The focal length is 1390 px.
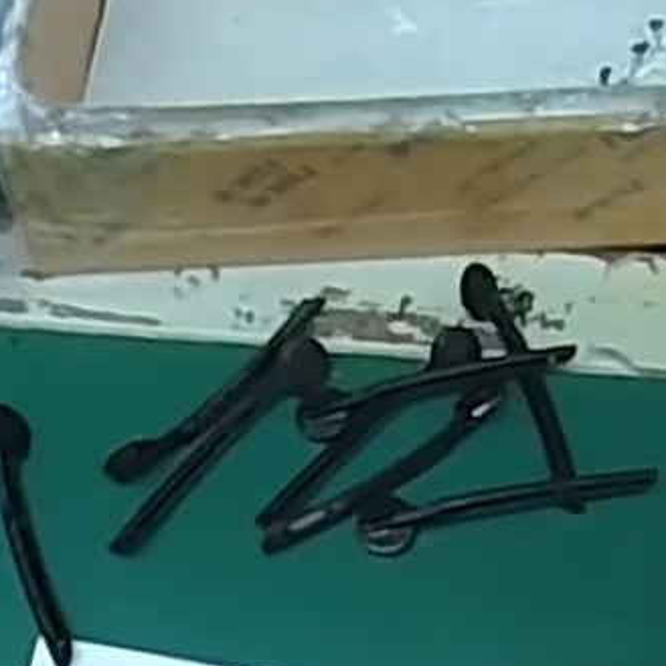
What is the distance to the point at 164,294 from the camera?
392 millimetres

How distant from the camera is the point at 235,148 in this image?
35.0cm

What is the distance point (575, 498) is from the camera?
34.7 cm

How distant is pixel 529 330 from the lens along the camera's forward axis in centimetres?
37.1

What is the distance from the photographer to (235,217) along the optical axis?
0.373m

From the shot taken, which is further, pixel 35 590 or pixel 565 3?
pixel 565 3

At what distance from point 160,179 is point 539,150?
3.84 inches

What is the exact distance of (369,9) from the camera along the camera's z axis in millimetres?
424

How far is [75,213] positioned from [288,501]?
95mm

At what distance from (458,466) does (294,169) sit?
87 mm

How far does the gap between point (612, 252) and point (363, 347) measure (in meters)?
0.076

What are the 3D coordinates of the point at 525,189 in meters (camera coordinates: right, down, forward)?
(0.051, -0.038, 0.362)

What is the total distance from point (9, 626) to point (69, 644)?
0.052 ft

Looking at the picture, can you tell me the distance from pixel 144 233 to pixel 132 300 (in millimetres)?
23

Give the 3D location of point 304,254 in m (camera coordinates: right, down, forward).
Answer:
(-0.008, -0.022, 0.391)

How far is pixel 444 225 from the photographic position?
1.247 ft

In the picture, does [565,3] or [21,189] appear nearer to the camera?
[21,189]

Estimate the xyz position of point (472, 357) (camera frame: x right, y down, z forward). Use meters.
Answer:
(0.037, 0.006, 0.366)

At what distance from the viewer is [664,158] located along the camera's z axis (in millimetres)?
353

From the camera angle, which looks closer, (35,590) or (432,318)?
(35,590)

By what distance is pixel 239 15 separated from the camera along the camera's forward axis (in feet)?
1.405
